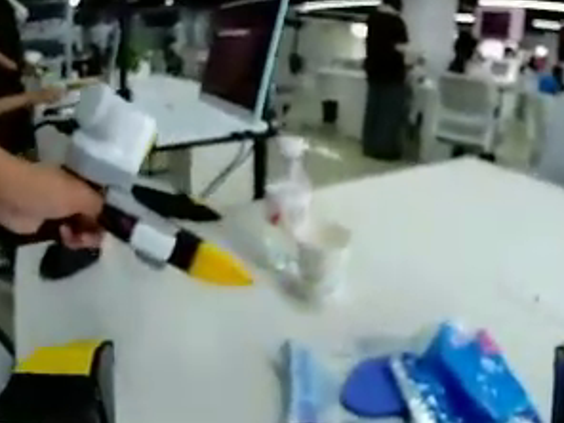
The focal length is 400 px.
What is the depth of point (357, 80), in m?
4.505
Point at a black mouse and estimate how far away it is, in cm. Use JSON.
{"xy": [61, 263], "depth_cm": 46.1}
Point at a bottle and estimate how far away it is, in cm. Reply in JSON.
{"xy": [290, 197], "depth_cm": 50.9}
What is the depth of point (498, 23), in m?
3.146
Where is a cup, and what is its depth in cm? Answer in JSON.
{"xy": [319, 273], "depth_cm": 45.3}
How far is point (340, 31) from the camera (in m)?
5.344
